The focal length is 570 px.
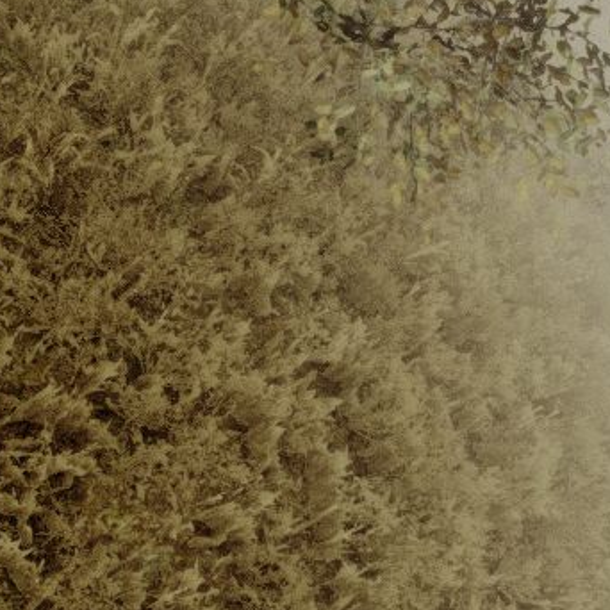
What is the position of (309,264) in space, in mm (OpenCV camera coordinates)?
(38, -302, 4460)

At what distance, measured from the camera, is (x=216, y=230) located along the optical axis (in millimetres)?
3656

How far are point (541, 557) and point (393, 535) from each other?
155 centimetres

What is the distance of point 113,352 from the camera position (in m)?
3.34

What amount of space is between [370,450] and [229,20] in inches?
151

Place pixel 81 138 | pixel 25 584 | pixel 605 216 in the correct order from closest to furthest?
pixel 25 584 → pixel 81 138 → pixel 605 216

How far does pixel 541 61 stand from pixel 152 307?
2895 millimetres

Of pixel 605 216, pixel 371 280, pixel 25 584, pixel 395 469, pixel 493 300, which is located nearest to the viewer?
pixel 25 584

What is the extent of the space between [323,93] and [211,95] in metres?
1.20

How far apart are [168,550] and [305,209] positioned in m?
2.50

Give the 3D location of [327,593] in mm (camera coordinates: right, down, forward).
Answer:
(143, 1843, 3555)

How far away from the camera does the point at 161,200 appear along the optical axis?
3857mm

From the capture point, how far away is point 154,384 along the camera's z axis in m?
3.11

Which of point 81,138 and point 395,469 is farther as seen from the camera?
point 395,469

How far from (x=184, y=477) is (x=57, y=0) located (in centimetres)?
350

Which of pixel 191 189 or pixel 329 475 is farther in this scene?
pixel 191 189

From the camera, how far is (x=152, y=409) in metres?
2.99

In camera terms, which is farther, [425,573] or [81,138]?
[425,573]

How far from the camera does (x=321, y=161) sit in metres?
4.26

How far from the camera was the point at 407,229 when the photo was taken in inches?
223

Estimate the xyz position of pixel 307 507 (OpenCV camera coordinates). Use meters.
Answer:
(0.02, 1.34, 3.69)

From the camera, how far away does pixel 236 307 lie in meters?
4.07

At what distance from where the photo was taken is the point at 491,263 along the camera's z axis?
631 centimetres
